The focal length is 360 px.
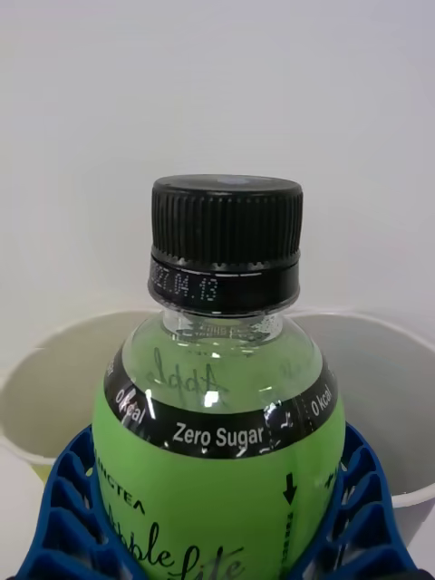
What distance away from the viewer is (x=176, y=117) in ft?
1.040

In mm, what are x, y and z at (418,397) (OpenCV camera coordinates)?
(190, 97, 328)

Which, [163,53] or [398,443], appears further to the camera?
[398,443]

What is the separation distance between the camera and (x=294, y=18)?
0.271 meters

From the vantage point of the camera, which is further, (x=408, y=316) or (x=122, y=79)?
(x=408, y=316)

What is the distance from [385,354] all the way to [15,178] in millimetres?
423

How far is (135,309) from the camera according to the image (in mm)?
426

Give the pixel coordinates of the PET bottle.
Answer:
[223, 436]

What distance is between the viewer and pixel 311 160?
12.26 inches

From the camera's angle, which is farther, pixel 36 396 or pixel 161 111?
pixel 36 396

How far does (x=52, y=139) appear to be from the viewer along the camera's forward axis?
0.348 meters

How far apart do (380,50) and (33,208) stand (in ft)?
1.161

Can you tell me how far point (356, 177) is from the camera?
0.309m

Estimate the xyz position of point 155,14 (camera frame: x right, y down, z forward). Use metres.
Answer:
(-0.048, -0.228, 0.288)

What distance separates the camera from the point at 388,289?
0.353 m

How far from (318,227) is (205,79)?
16.4cm

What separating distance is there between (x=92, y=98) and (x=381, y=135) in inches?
10.07

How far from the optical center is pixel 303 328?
38.1cm
